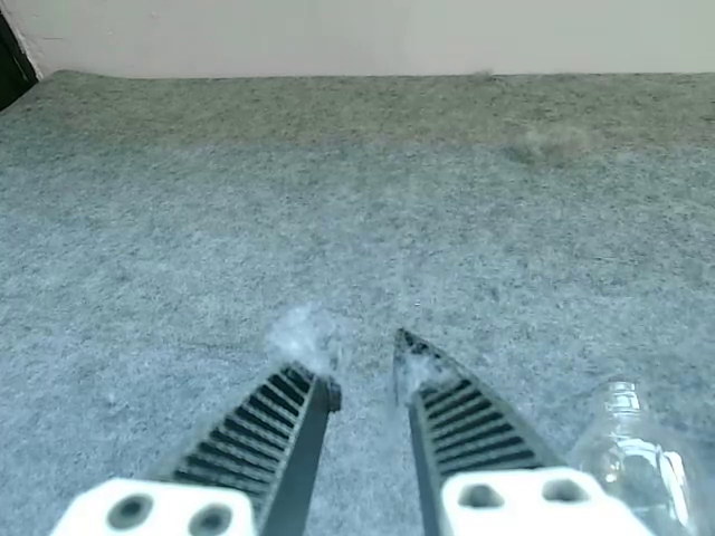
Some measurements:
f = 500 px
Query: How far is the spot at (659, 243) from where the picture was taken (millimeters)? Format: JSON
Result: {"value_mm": 267}
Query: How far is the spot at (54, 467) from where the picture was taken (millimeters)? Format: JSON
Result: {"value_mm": 218}
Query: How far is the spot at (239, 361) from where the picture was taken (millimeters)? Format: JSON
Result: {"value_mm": 246}
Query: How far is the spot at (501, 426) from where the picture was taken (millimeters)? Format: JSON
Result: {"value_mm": 94}
